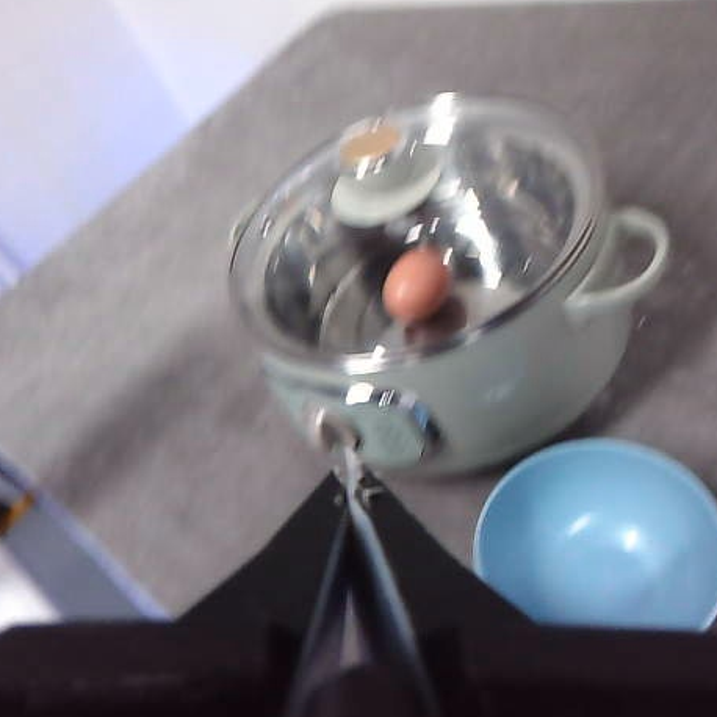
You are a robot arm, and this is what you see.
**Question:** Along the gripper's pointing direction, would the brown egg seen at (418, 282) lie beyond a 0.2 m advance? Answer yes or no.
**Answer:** yes

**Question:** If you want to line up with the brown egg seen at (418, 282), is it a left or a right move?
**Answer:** right

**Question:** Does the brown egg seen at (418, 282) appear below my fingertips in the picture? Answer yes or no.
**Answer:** no

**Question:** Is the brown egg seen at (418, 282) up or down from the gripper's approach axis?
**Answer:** down

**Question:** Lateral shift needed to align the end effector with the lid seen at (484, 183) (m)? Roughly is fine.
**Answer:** right: 0.09

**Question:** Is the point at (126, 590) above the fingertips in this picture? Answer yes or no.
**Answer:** no

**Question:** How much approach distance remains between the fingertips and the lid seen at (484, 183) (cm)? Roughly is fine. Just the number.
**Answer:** 39

